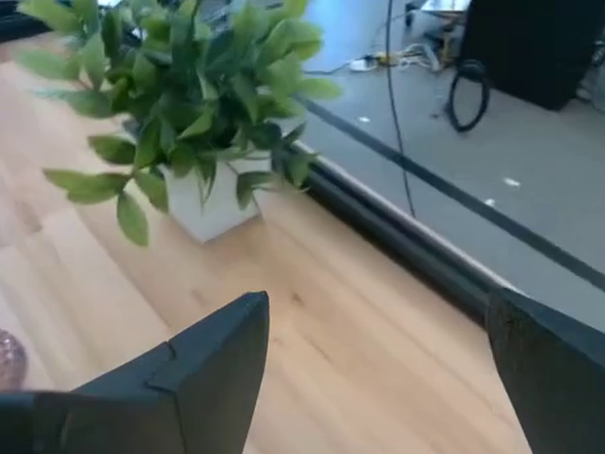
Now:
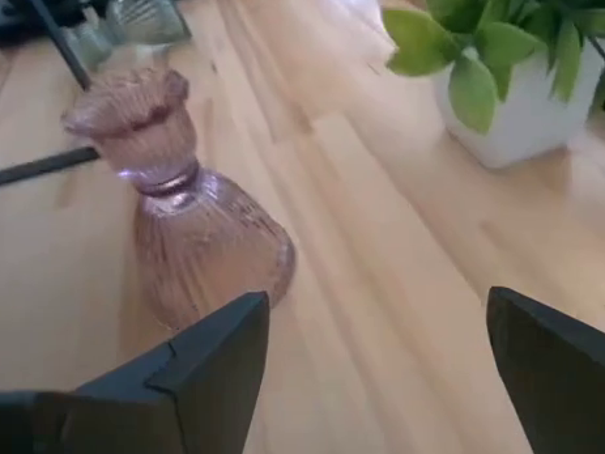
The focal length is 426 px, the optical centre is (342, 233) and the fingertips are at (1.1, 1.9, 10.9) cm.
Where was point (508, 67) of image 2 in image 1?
[164, 189]
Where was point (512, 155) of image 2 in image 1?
[213, 231]
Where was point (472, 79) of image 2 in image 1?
[130, 207]
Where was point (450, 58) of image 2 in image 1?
[116, 191]
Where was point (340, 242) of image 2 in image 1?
[70, 332]
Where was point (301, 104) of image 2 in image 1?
[30, 202]
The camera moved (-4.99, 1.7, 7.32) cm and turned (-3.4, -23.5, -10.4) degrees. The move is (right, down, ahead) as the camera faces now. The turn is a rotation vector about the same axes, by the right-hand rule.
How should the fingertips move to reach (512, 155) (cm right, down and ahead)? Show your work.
Same point in image 1: (213, 231)
Lens distortion: small
With the camera's turn undone = (213, 231) rotated by (3.4, 23.5, 10.4) degrees = (395, 199)
Shift in x = 395 - 512 = -117 px
Pixels from centre = 395 - 342 = 53 px
Depth = (focal length · move right - pixels from centre · move ahead) / shift = (426 · (-4.99) - 53 · 7.32) / (-117) = (-2125.74 - 387.96) / (-117) = -2513.7 / (-117) = 21.5 cm
Right of the camera = (x - centre x) · depth / focal length = (512 - 342) · 21.5 / 426 = 8.6 cm
Down from the camera = (y - centre y) · depth / focal length = (155 - 233) · 21.5 / 426 = -3.9 cm
Offset = (right, down, depth) - fingertips = (8.6, -3.9, 21.5) - (1.1, 1.9, 10.9) = (7.5, -5.8, 10.6) cm
Between the fingers? no
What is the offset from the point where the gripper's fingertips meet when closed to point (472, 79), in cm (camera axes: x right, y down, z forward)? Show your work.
Same point in image 1: (130, 207)
Lens distortion: small
With the camera's turn undone = (130, 207) rotated by (3.4, 23.5, 10.4) degrees = (328, 166)
Shift in x = 328 - 472 = -144 px
Pixels from centre = 328 - 342 = -14 px
Depth = (focal length · move right - pixels from centre · move ahead) / shift = (426 · (-4.99) - (-14) · 7.32) / (-144) = (-2125.74 - (-102.48)) / (-144) = -2023.26 / (-144) = 14.1 cm
Right of the camera = (x - centre x) · depth / focal length = (472 - 342) · 14.1 / 426 = 4.3 cm
Down from the camera = (y - centre y) · depth / focal length = (79 - 233) · 14.1 / 426 = -5.1 cm
Offset = (right, down, depth) - fingertips = (4.3, -5.1, 14.1) - (1.1, 1.9, 10.9) = (3.2, -7.0, 3.2) cm
Between the fingers? no
